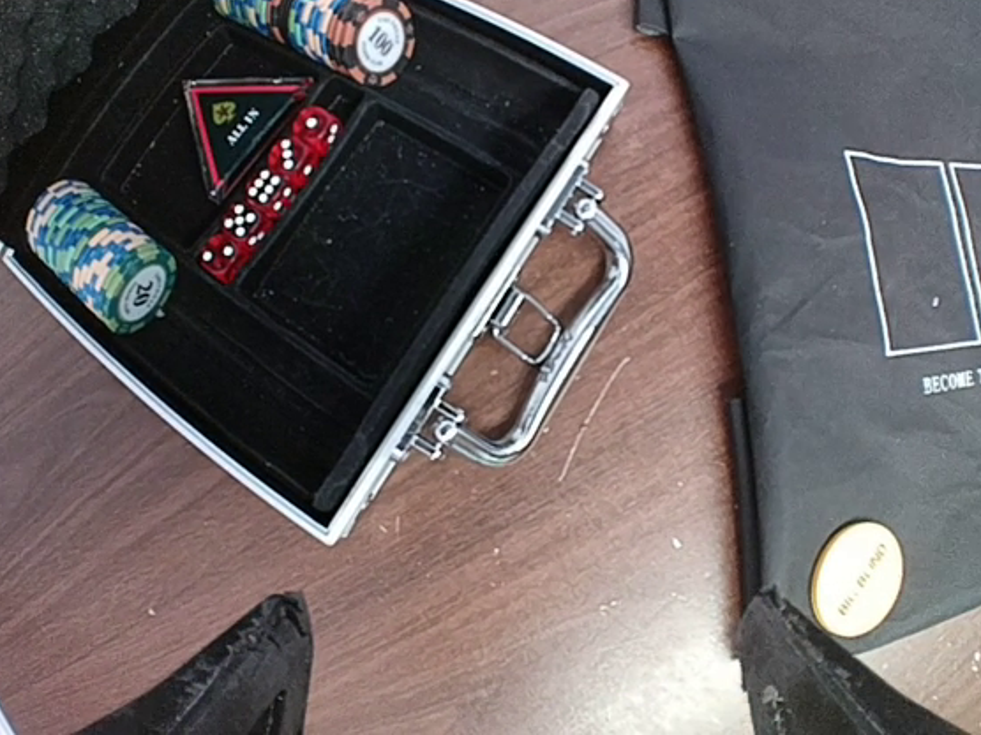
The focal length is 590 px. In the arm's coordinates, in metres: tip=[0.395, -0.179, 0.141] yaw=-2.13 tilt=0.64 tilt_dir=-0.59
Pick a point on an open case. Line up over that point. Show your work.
Open case: at (380, 242)
Going straight down, the gripper lands at: (521, 531)
Offset right in the picture ≈ -0.057 m
Offset up in the picture ≈ 0.113 m
Picture right, in the arm's axes = (cos(yaw), sin(yaw)) = (cos(-2.13), sin(-2.13)) = (-0.531, -0.848)
Picture up, in the arm's axes = (-sin(yaw), cos(yaw)) = (0.848, -0.531)
Move = offset right × picture right + offset up × picture up = -0.057 × (-0.531, -0.848) + 0.113 × (0.848, -0.531) = (0.126, -0.012) m
New position = tip + move = (0.395, -0.179) + (0.126, -0.012) = (0.521, -0.191) m
Distance to move = √(0.126² + (-0.012)²) = 0.127 m
Already lined up (within 0.02 m)? 0.127 ≥ 0.02, so no
